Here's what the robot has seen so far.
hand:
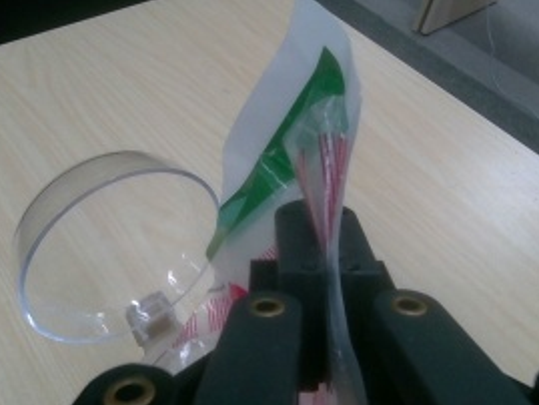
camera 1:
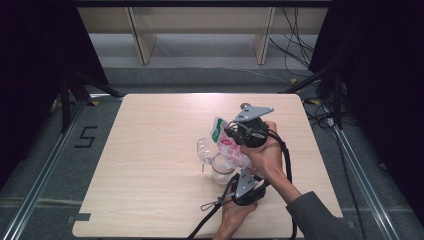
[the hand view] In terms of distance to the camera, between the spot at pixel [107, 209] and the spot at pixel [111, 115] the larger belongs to the spot at pixel [111, 115].
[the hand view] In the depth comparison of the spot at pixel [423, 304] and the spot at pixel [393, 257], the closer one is the spot at pixel [423, 304].
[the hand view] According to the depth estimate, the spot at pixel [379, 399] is 6.7 cm from the camera.
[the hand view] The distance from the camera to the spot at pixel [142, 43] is 47.4 cm.
